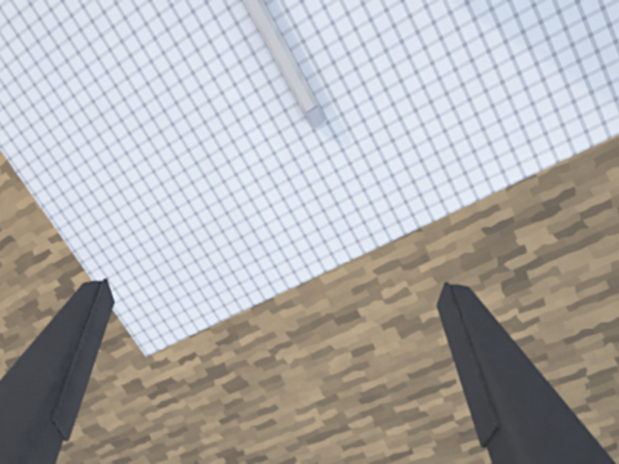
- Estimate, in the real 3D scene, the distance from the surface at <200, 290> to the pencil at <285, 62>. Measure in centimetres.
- ~17.7 cm
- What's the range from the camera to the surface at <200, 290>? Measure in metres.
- ~0.359 m
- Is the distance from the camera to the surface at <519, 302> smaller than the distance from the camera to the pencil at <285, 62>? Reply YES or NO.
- NO
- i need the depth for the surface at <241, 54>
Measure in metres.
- ~0.304 m
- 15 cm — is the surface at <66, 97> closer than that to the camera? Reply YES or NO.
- NO
